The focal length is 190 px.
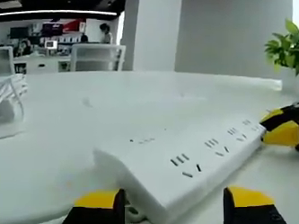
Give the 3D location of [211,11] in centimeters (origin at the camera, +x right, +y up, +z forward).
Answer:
(100.9, 166.6, 274.3)

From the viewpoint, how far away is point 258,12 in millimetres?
1991

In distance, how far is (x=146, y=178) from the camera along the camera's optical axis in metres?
0.115

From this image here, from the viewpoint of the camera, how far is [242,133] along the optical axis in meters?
0.194

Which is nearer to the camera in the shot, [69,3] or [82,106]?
[82,106]

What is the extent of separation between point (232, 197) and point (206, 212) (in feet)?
0.148

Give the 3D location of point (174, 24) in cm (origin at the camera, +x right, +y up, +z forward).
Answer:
(36.5, 132.9, 267.5)

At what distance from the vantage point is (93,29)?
4713 mm

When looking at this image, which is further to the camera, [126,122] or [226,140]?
[126,122]

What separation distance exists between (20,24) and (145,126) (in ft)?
18.742

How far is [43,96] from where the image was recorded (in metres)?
0.390

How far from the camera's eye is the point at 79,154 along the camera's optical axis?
0.628ft

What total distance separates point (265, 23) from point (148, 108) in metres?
2.437

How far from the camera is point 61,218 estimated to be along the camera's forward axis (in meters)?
0.104

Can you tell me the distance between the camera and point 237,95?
0.539 meters

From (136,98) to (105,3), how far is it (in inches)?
206.99

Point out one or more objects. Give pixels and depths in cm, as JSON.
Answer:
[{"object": "white power strip", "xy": [183, 159], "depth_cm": 13.8}, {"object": "potted plant", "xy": [297, 51], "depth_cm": 61.9}]

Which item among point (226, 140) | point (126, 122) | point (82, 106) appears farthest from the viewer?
point (82, 106)
